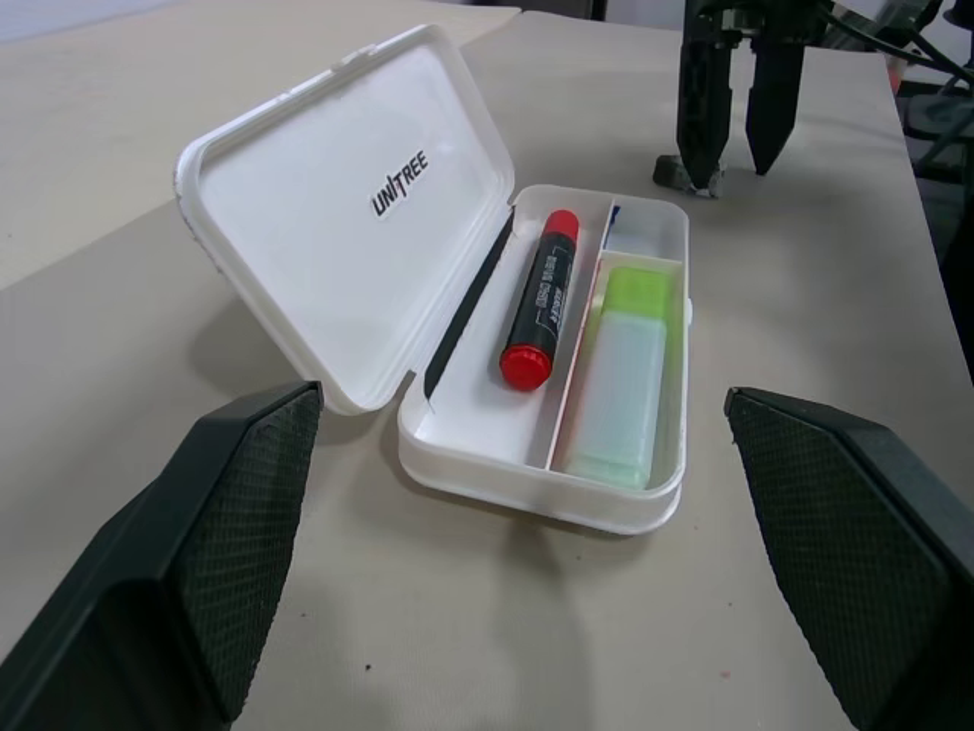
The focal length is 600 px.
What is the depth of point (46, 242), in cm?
28.5
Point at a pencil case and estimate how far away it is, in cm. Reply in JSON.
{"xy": [352, 213], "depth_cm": 20.0}
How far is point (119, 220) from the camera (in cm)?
30.3
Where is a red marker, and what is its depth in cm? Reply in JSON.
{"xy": [541, 299], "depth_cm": 23.3}
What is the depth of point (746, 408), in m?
0.099
